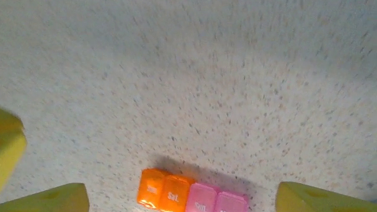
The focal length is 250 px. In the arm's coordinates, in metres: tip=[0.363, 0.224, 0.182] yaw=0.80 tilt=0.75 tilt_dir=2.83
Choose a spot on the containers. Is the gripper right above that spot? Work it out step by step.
Containers: at (192, 202)
Going straight down, the gripper lands at: (245, 167)
Gap right in the picture ≈ -0.051 m
Gap up in the picture ≈ -0.032 m
Picture right, in the arm's axes = (cos(yaw), sin(yaw)) = (cos(0.80), sin(0.80)) = (0.697, 0.717)
Picture up, in the arm's axes = (-sin(yaw), cos(yaw)) = (-0.717, 0.697)
Move = gap right · picture right + gap up · picture up = -0.051 · (0.697, 0.717) + (-0.032) · (-0.717, 0.697) = (-0.013, -0.059) m
New position = tip + move = (0.363, 0.224) + (-0.013, -0.059) = (0.350, 0.165) m
Distance to move = √((-0.013)² + (-0.059)²) = 0.060 m
Lined up (within 0.02 m)? 0.060 ≥ 0.02, so no
